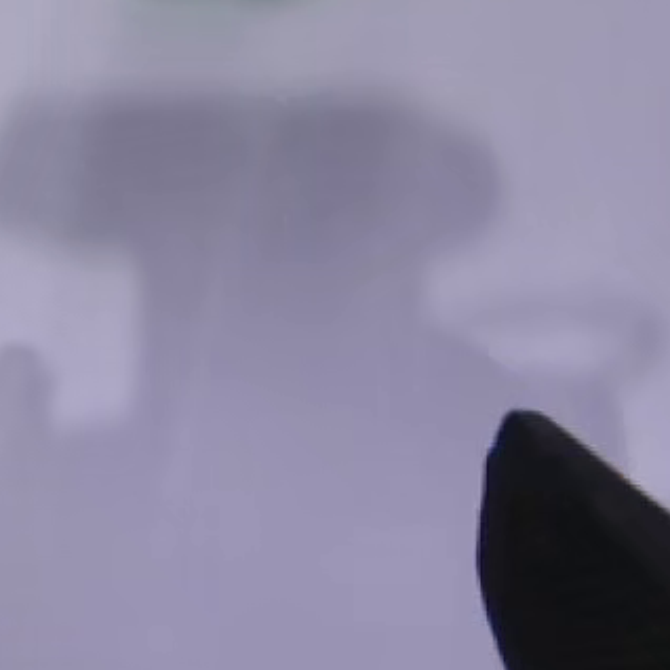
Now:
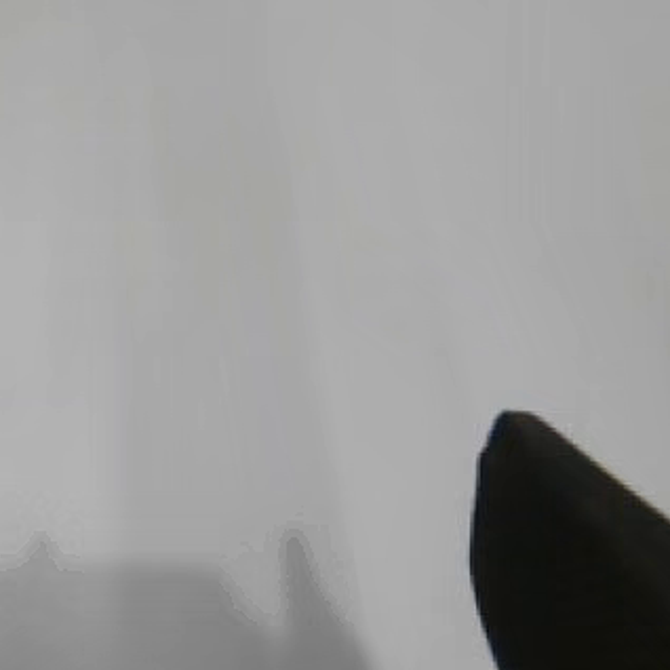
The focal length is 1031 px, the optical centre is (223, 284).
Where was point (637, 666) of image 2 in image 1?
on the gripper
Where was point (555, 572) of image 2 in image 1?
on the gripper
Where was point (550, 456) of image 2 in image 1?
on the gripper
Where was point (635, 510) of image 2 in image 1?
on the gripper
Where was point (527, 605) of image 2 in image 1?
on the gripper
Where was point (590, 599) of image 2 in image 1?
on the gripper
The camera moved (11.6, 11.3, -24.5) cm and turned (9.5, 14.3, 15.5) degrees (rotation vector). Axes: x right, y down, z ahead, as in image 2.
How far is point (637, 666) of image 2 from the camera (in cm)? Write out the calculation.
Match in image 1: it moves with the camera, so can't triangulate
Depth by eye ≈ 8.2 cm
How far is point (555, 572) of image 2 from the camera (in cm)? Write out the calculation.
Match in image 1: it moves with the camera, so can't triangulate
Depth by eye ≈ 9.8 cm
